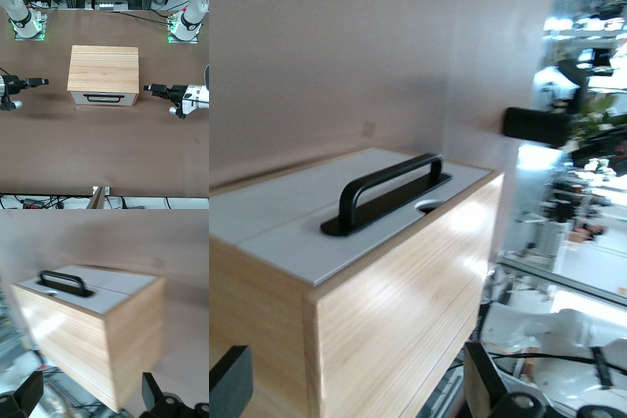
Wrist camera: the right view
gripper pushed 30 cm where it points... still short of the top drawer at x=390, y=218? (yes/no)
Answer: no
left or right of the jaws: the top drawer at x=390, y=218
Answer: right
